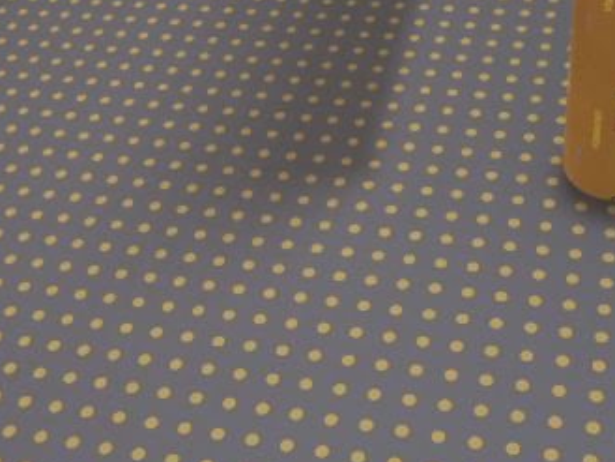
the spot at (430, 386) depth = 0.464m
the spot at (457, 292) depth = 0.497m
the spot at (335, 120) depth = 0.591m
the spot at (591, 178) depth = 0.513m
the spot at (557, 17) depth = 0.628m
